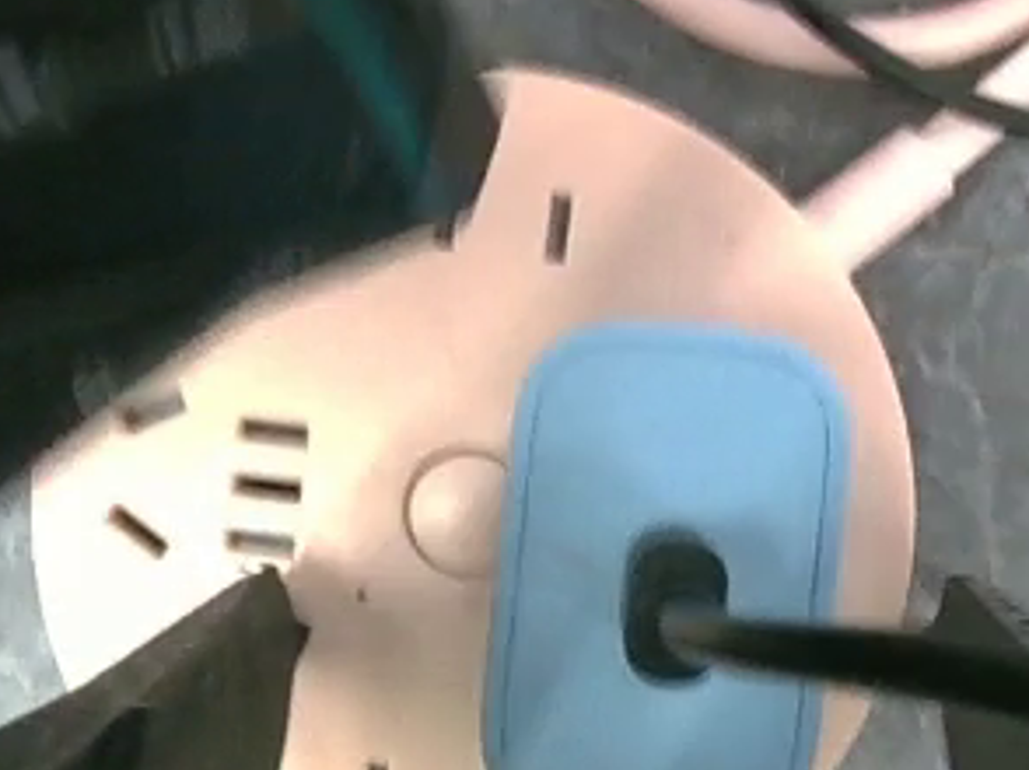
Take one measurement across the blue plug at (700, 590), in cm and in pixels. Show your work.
True size ≈ 2.7 cm
Endpoints: (501, 568), (835, 605)
Size in pixels = √((835 − 501)² + (605 − 568)²) = 336 px
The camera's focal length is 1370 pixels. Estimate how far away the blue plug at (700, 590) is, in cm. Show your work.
Distance from the camera = focal length × true size / size in pixels = 1370 × 2.7 / 336 = 11.0 cm
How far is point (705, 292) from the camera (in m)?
0.152
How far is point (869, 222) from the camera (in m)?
0.164
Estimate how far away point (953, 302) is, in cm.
18.0
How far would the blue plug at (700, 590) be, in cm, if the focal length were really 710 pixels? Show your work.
Distance from the camera = focal length × true size / size in pixels = 710 × 2.7 / 336 = 5.7 cm
